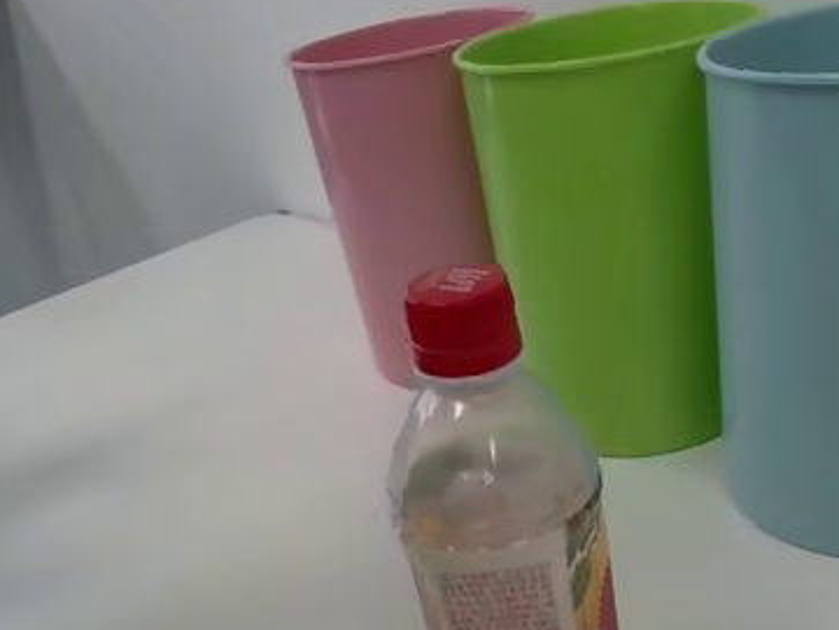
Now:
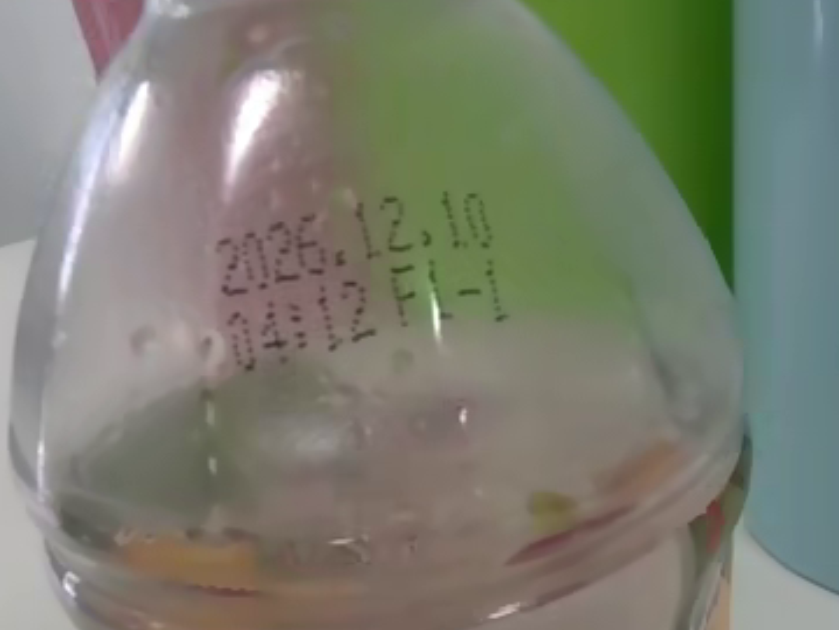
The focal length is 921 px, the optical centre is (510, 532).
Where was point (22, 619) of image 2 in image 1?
[286, 532]
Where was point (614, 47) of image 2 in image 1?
[644, 199]
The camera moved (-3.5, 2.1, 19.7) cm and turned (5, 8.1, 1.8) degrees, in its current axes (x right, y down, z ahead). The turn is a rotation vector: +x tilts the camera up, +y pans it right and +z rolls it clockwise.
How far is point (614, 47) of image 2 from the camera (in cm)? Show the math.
Match in image 1: (644, 199)
Lens distortion: small
Without the rotation = (644, 199) rotated by (-5, -8.1, -1.8) degrees = (502, 288)
Shift in y = 288 − 47 = 241 px
Pixels from centre = 288 − 532 = -244 px
Depth = (focal length × move down − pixels from centre × move ahead) / shift = (921 × 2.1 − (-244) × 19.7) / 241 = (1934.1 − (-4806.8)) / 241 = 6740.9 / 241 = 28.0 cm
